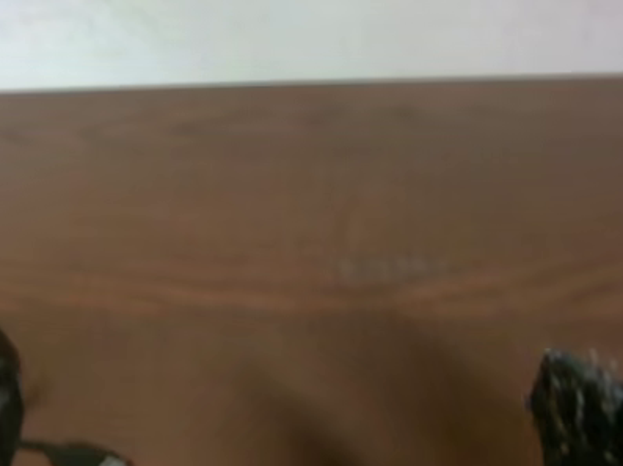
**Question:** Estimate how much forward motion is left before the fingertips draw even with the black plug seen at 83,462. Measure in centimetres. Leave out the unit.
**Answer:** 12.2

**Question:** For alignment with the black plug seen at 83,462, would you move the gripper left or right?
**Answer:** left

